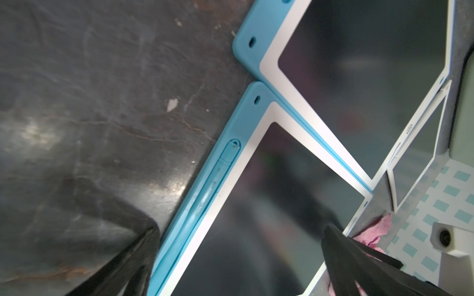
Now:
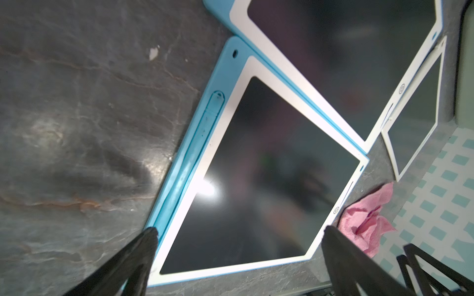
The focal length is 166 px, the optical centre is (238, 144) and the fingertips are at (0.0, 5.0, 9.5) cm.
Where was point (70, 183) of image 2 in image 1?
[57, 251]
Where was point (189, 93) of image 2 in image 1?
[206, 143]
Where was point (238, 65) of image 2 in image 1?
[259, 111]
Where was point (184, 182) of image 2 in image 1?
[186, 235]
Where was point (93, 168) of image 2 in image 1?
[87, 232]
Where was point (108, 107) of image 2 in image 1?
[113, 164]
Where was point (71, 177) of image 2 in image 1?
[59, 244]
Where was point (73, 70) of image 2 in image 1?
[76, 126]
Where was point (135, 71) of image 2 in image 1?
[149, 124]
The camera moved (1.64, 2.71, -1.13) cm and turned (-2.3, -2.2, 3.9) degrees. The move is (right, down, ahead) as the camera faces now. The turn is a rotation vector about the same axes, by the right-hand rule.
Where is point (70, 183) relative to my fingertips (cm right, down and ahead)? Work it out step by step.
Same point in image 1: (57, 251)
Lens distortion: small
With the camera's turn undone = (57, 251) rotated by (2.3, 2.2, -3.9) degrees = (81, 249)
Parallax in y = 249 - 183 = 66 px
Pixels from centre = 249 - 144 = 105 px
Depth = (focal length * move down - pixels from centre * move ahead) / parallax = (166 * 2.71 - 105 * (-1.13)) / 66 = (449.86 - (-118.65)) / 66 = 568.51 / 66 = 8.6 cm
Right of the camera = (x - centre x) * depth / focal length = (70 - 238) * 8.6 / 166 = -8.7 cm
Down from the camera = (y - centre y) * depth / focal length = (183 - 144) * 8.6 / 166 = 2.0 cm
From the fingertips = (right, down, depth) - fingertips = (-8.7, 2.0, 8.6) - (0.0, 5.0, 9.5) = (-8.7, -3.0, -0.9) cm
Would closing now pinch that exact spot? no
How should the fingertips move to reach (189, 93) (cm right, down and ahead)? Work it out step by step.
Same point in image 1: (206, 143)
Lens distortion: small
With the camera's turn undone = (206, 143) rotated by (2.3, 2.2, -3.9) degrees = (212, 138)
Parallax in y = 138 - 93 = 45 px
Pixels from centre = 138 - 144 = -6 px
Depth = (focal length * move down - pixels from centre * move ahead) / parallax = (166 * 2.71 - (-6) * (-1.13)) / 45 = (449.86 - 6.78) / 45 = 443.08 / 45 = 9.8 cm
Right of the camera = (x - centre x) * depth / focal length = (189 - 238) * 9.8 / 166 = -2.9 cm
Down from the camera = (y - centre y) * depth / focal length = (93 - 144) * 9.8 / 166 = -3.0 cm
From the fingertips = (right, down, depth) - fingertips = (-2.9, -3.0, 9.8) - (0.0, 5.0, 9.5) = (-2.9, -8.0, 0.3) cm
Would closing now pinch that exact spot? no
